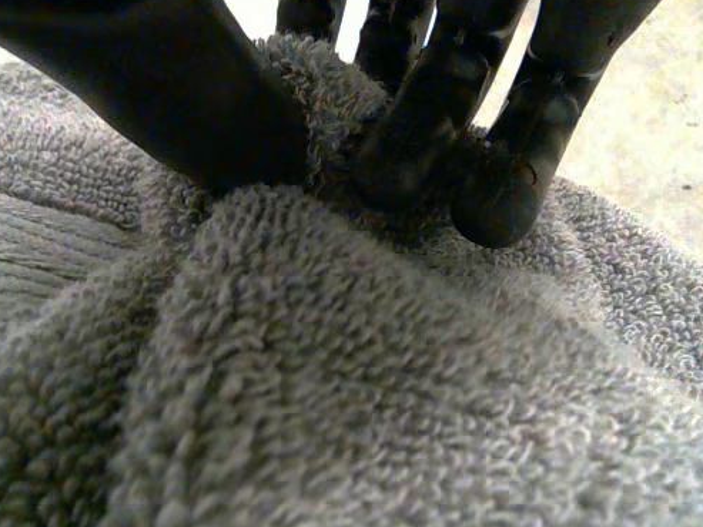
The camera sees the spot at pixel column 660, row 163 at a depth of 0.605 m.
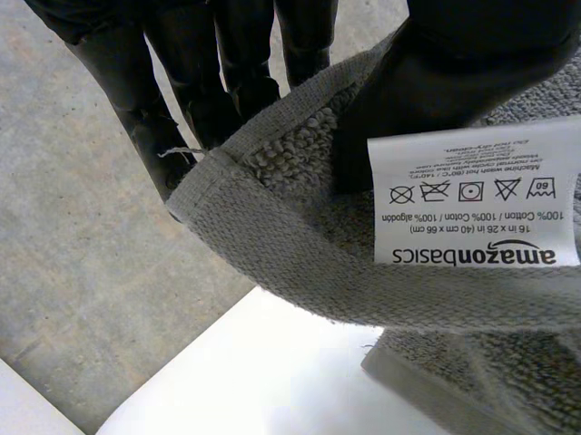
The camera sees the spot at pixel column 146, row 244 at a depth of 0.494 m.
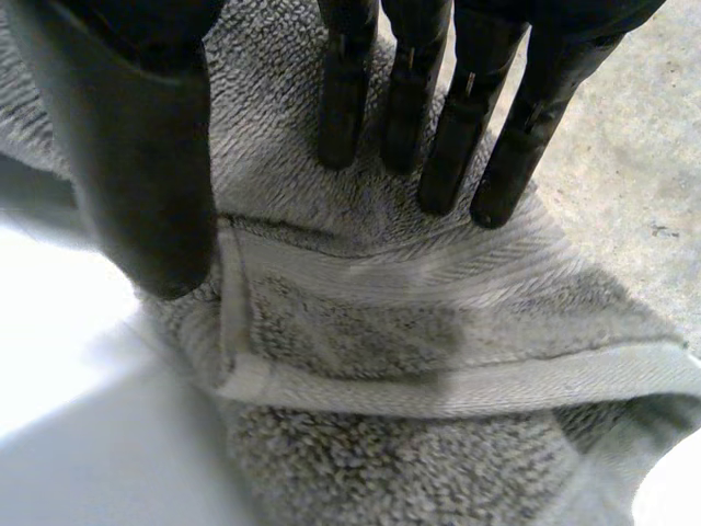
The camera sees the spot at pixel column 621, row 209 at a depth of 0.531 m.
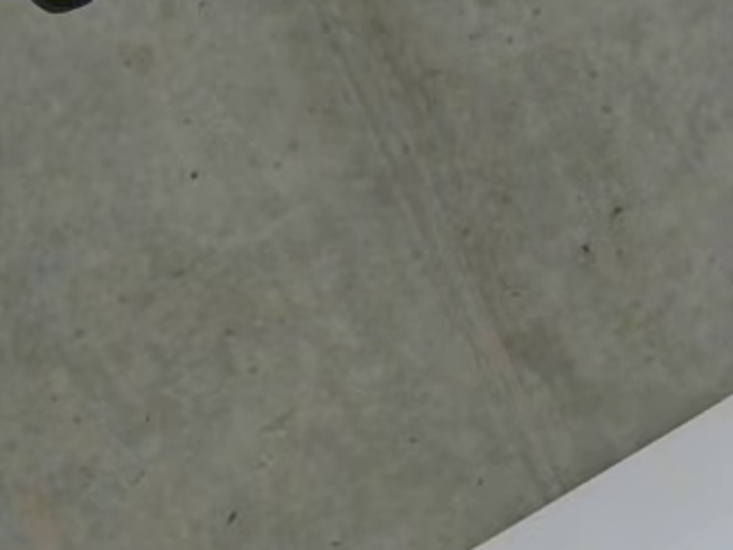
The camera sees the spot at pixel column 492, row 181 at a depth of 0.640 m.
